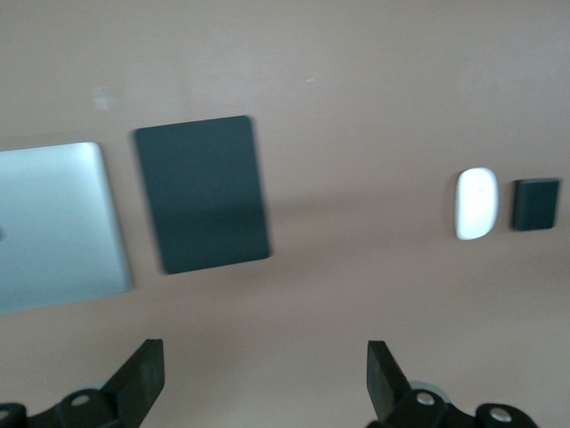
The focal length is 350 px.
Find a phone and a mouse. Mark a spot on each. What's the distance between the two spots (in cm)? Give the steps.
Phone: at (535, 203), depth: about 55.6 cm
Mouse: at (476, 203), depth: about 54.3 cm
Offset in the image plane: about 10.4 cm
Depth offset = 55.6 - 54.3 = 1.3 cm
Straight-line distance = sqrt(offset in the image plane^2 + depth offset^2) = sqrt(10.4^2 + 1.3^2) = 10.5 cm
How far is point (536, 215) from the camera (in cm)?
56.2
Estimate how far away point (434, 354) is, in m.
0.60
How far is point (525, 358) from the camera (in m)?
0.64
